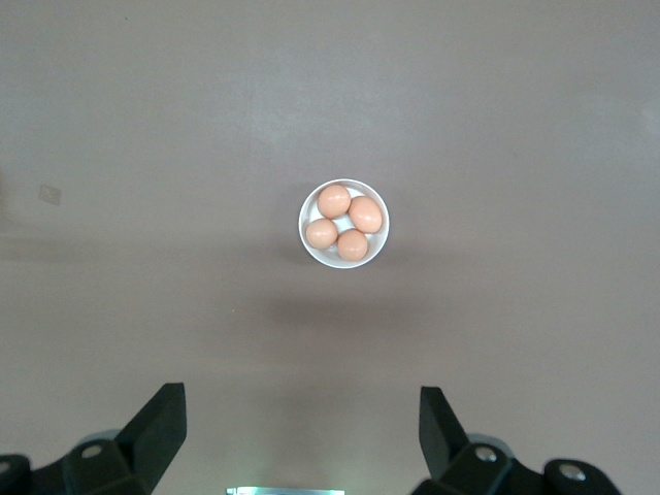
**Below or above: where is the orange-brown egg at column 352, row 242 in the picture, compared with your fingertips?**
above

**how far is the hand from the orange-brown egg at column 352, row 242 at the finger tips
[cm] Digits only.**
38.2

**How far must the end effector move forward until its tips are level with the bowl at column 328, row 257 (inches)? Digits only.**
15.4

